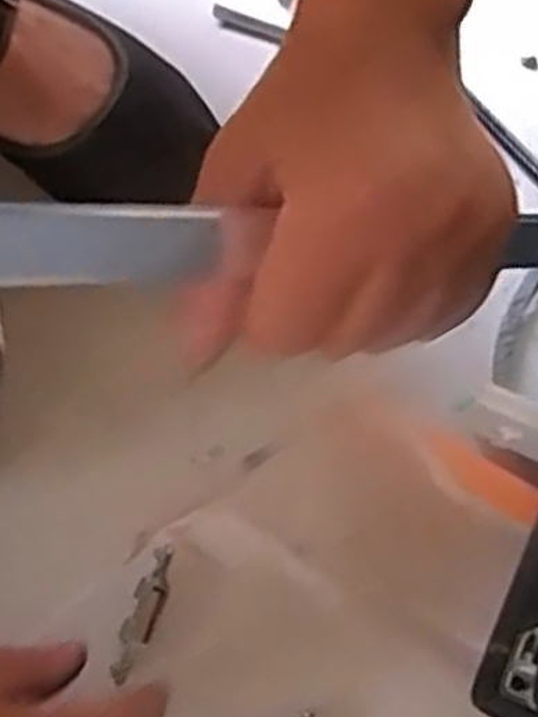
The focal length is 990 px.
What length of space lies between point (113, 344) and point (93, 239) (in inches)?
2.14

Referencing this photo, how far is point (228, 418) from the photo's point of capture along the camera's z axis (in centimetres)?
47.8

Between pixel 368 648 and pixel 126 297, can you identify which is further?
pixel 126 297

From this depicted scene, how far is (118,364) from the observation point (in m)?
0.478

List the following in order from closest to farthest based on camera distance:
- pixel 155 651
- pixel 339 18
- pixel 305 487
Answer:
pixel 339 18 → pixel 155 651 → pixel 305 487

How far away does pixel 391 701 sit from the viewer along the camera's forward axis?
1.364 ft

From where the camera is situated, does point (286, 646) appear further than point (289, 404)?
No

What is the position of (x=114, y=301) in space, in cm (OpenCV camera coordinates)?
(-7.6, -2.7, 48.9)

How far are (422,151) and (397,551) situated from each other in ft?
0.732

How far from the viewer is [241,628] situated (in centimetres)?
42.3

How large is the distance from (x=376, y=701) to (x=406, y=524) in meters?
0.079

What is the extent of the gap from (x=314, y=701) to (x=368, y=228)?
0.769 ft

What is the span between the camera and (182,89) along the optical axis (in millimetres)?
529

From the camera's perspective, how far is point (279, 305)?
274 millimetres

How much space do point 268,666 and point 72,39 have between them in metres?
0.317

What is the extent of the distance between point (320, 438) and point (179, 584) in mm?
99

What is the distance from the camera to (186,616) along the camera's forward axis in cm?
42.2

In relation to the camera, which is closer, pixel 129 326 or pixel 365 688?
pixel 365 688

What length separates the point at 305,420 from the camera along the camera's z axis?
1.566ft

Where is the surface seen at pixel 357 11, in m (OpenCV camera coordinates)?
(0.025, -0.098, 0.290)

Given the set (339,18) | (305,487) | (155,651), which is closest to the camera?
(339,18)

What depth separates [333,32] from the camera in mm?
296

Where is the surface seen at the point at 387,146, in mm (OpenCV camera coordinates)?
(31, -56, 268)
